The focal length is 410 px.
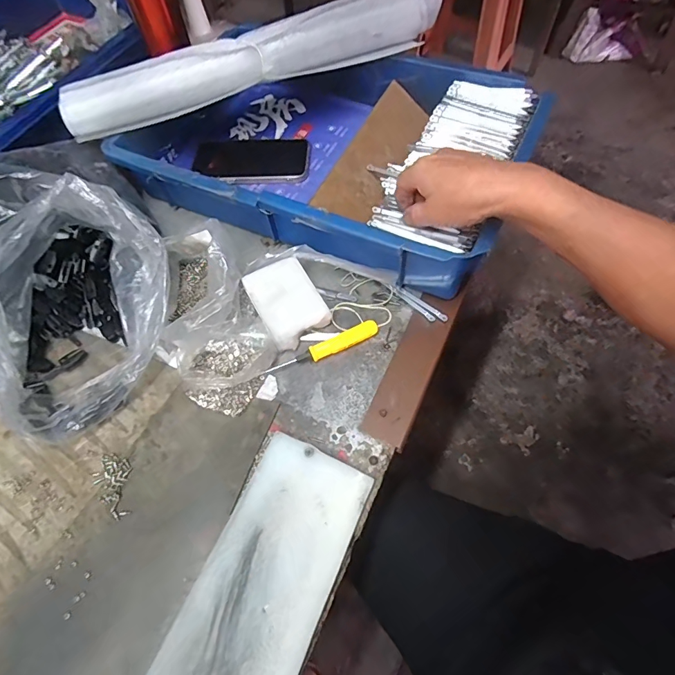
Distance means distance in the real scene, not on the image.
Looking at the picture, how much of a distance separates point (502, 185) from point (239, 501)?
31.7 cm

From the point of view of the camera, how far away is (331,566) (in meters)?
0.306

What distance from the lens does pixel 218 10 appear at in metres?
1.799

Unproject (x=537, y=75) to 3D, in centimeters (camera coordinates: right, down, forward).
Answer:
(76.2, -99.9, 157.1)

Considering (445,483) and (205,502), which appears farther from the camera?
(445,483)

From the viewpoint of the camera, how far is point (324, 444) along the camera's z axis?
356 mm

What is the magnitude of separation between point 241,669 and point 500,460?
80.0cm

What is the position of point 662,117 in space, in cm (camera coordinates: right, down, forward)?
(110.6, -74.9, 140.3)

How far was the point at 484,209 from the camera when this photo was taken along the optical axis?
0.316 meters

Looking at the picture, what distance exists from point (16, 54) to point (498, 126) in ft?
1.965

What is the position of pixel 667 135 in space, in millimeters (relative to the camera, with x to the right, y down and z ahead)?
(1115, -684, 1396)

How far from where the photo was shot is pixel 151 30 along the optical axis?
515mm

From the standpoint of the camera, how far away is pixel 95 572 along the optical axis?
1.049 feet

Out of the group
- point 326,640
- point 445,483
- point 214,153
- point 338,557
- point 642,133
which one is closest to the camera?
point 338,557

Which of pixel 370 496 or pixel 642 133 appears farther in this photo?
pixel 642 133

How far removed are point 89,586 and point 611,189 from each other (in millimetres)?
1540

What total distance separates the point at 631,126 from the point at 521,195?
1.618m

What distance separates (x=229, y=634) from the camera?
28.7 cm

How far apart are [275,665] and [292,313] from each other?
0.271 metres

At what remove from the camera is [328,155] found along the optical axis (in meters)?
0.523

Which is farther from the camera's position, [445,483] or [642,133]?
[642,133]

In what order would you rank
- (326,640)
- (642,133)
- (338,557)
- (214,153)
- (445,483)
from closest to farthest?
1. (338,557)
2. (214,153)
3. (326,640)
4. (445,483)
5. (642,133)

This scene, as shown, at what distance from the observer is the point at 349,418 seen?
0.366 meters
